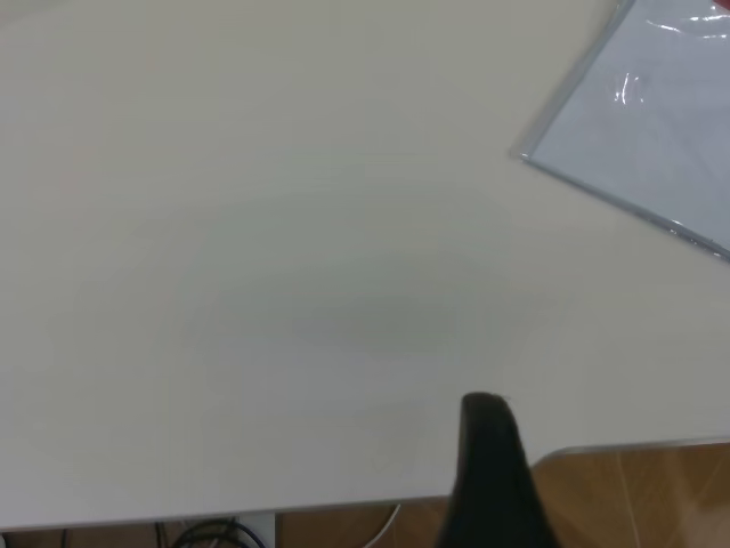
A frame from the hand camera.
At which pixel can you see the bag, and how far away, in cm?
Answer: (650, 127), 57.2 centimeters
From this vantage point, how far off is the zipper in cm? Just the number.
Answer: Not in view
